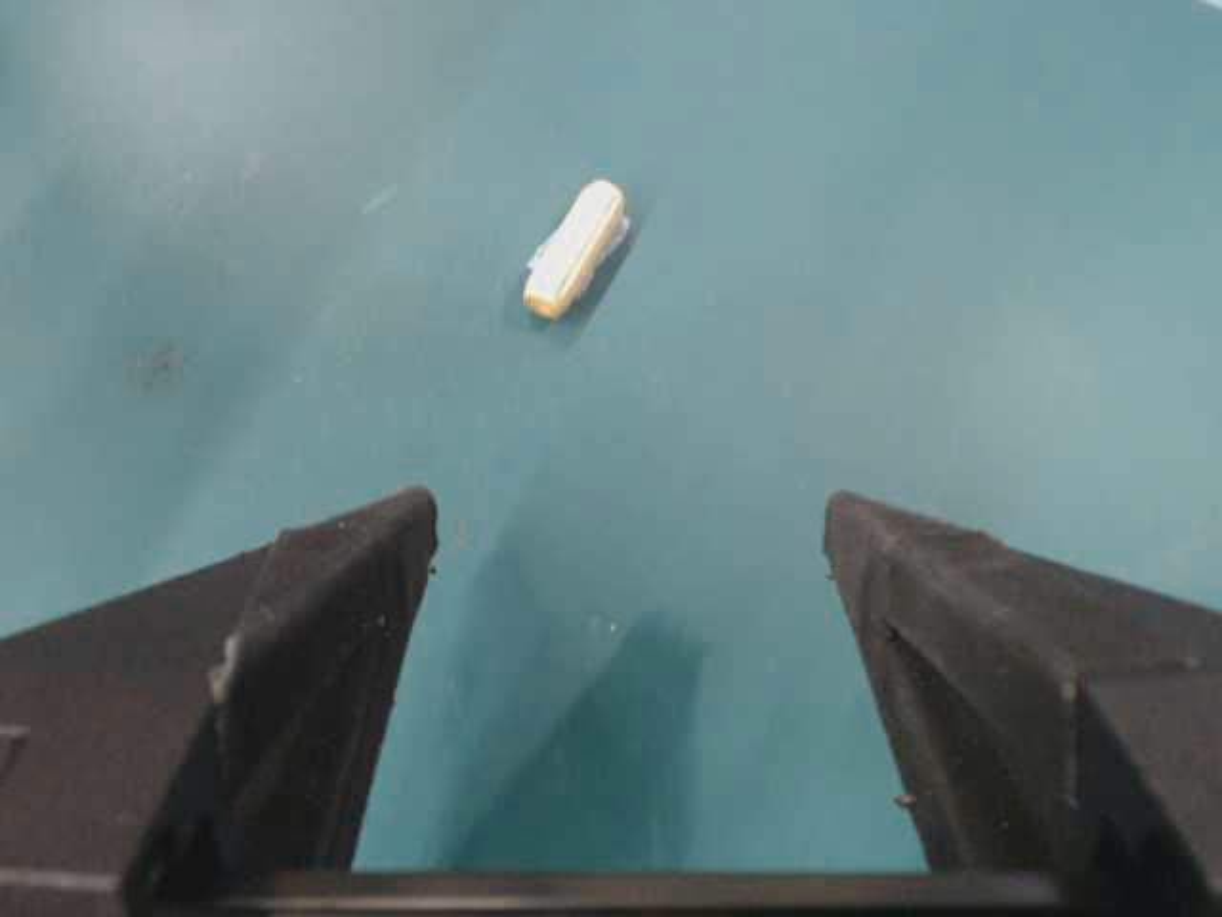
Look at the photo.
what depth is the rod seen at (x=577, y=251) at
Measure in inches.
It's about 8.3 inches away.
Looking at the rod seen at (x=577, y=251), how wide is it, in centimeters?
Around 1.0 centimeters across.
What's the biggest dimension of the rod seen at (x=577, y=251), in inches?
1.1 inches or so.
